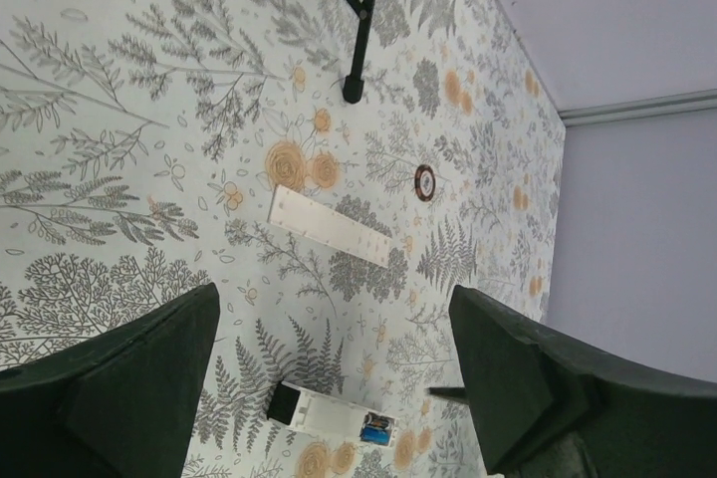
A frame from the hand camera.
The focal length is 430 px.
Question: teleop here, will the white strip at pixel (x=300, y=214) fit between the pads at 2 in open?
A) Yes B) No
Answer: A) Yes

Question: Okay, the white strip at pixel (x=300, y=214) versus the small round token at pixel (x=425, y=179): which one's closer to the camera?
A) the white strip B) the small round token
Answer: A) the white strip

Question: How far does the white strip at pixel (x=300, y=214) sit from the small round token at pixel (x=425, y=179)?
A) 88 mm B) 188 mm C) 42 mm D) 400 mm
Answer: B) 188 mm

